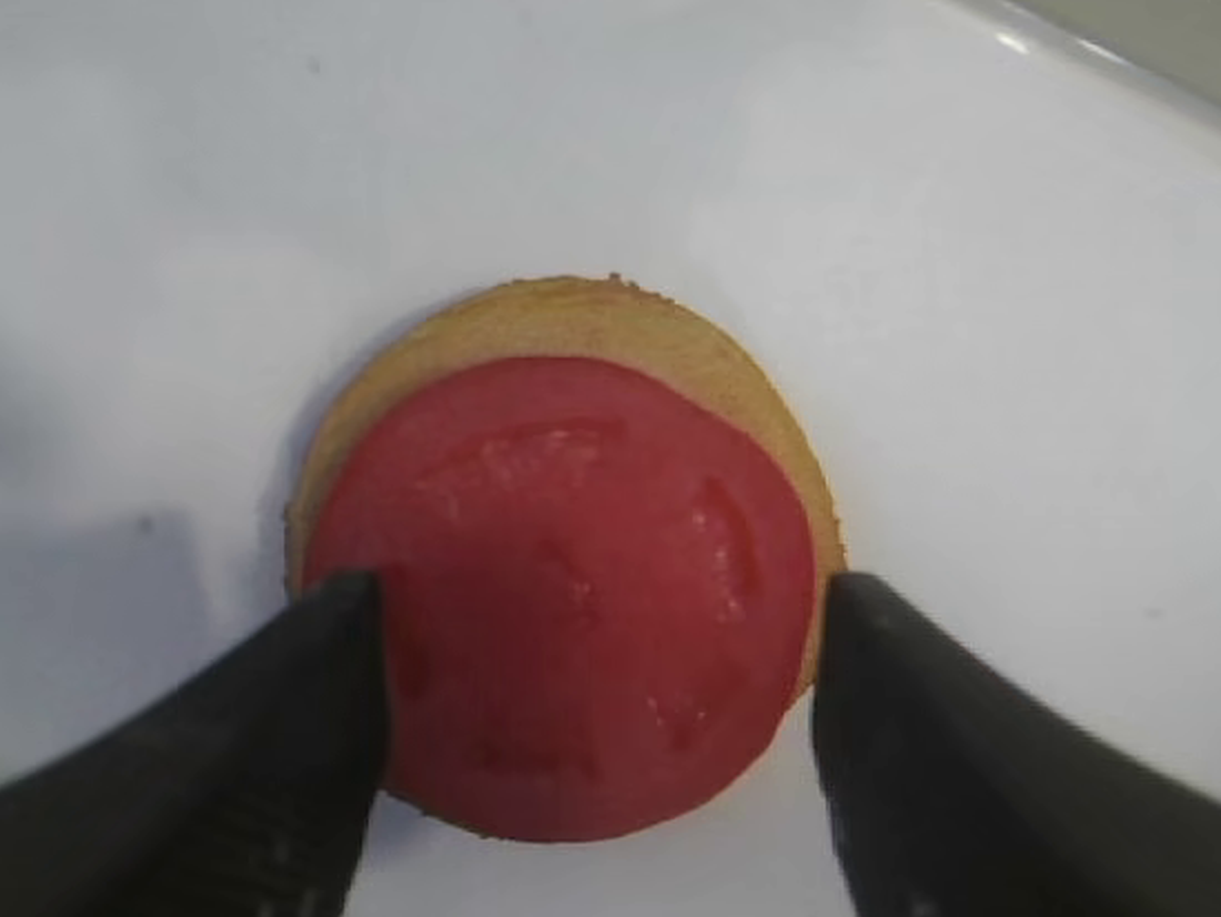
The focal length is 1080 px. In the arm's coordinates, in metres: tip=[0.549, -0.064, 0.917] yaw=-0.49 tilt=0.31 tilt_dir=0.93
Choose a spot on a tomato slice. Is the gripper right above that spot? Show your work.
Tomato slice: pixel (591, 551)
Where the gripper would land: (588, 562)
Gap right in the image ~ 0.000 m
Gap up in the image ~ 0.001 m
Image right, in the arm's axes = (cos(yaw), sin(yaw)) = (cos(-0.49), sin(-0.49)) = (0.882, -0.471)
Image up, in the arm's axes = (-sin(yaw), cos(yaw)) = (0.471, 0.882)
Move = gap right * image right + gap up * image up = 0.000 * (0.882, -0.471) + 0.001 * (0.471, 0.882) = (0.000, 0.001) m
Goal = tip + move = (0.549, -0.064) + (0.000, 0.001) = (0.549, -0.063) m
Length of the move = sqrt(0.000**2 + 0.001**2) = 0.001 m
Lined up (within 0.02 m)? 0.001 < 0.02, so yes
